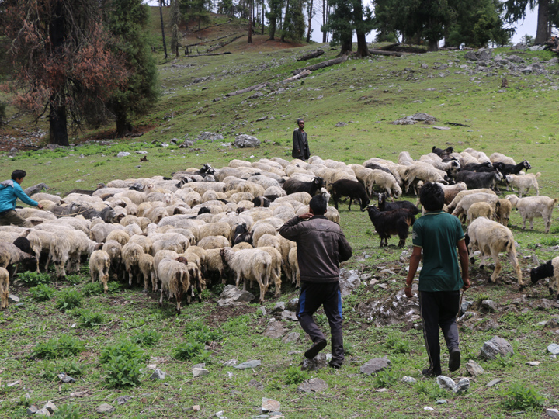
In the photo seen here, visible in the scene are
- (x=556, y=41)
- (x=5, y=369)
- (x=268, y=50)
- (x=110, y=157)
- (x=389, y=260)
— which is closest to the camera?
(x=5, y=369)

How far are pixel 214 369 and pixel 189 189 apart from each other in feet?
31.1

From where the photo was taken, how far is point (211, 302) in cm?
832

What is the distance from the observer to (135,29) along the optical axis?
33.3 meters

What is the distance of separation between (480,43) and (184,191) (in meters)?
42.2

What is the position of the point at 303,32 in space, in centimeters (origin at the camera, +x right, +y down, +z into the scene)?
(357, -2679, 6780)

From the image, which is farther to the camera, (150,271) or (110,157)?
(110,157)

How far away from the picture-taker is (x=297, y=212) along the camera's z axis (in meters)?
11.7

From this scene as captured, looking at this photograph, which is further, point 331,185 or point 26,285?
point 331,185

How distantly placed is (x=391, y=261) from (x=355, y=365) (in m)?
3.42

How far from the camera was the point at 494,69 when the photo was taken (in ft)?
115

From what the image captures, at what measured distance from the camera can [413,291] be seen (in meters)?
7.12

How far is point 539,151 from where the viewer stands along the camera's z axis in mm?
20552

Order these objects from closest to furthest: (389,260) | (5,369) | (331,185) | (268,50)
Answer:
1. (5,369)
2. (389,260)
3. (331,185)
4. (268,50)

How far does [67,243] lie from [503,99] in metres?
29.0

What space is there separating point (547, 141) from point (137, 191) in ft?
63.8

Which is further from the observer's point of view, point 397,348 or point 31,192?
point 31,192

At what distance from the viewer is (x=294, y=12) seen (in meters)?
65.0

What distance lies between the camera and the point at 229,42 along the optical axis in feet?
240

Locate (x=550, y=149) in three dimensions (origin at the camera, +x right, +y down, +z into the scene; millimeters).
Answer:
(12474, -2766, 20779)

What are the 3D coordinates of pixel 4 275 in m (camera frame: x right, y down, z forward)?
(-4.82, 1.15, 7.79)

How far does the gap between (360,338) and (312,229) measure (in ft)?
6.32

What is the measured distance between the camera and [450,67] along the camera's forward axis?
36547 mm
